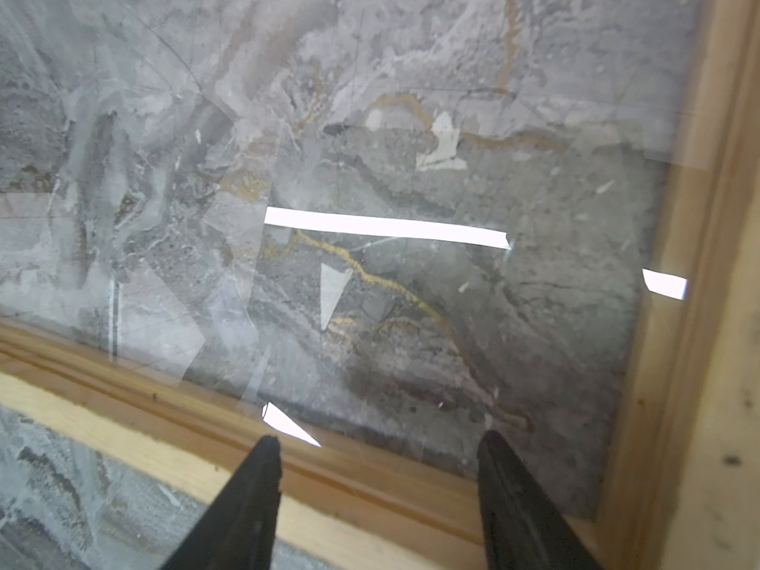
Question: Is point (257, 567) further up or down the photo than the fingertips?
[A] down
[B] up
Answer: A

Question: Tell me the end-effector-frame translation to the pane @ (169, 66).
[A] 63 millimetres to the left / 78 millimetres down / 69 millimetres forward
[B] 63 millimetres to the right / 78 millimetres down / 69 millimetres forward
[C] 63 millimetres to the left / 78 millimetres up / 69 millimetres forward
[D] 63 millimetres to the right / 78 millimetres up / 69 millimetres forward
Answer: C

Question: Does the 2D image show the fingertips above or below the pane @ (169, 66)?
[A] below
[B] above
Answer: A

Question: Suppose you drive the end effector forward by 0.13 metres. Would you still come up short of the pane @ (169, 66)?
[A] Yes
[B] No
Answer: B

